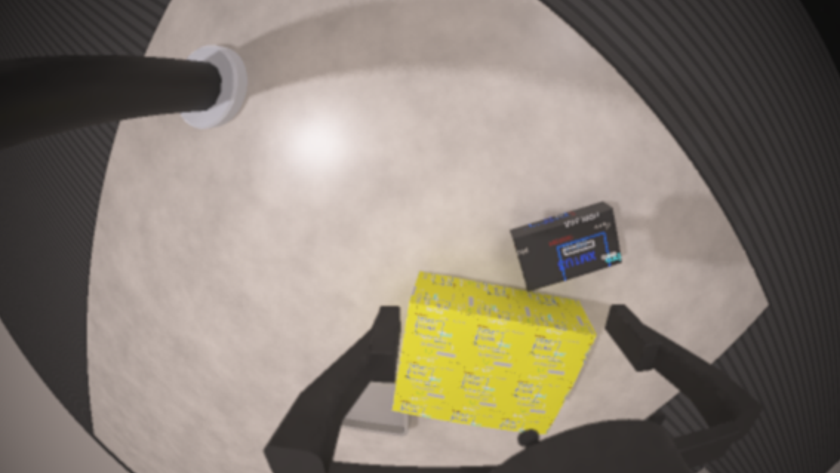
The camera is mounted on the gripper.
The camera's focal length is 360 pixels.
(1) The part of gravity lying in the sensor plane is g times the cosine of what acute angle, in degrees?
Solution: 70°
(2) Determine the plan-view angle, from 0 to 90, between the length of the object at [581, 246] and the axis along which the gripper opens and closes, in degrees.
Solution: 21°
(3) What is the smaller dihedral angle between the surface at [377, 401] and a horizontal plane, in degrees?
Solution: 0°
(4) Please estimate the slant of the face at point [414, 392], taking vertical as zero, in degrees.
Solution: 90°
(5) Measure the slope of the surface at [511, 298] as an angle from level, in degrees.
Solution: 90°
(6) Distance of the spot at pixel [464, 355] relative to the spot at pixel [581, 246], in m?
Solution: 0.141 metres
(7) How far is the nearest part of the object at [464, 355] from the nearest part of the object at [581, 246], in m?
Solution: 0.011 metres
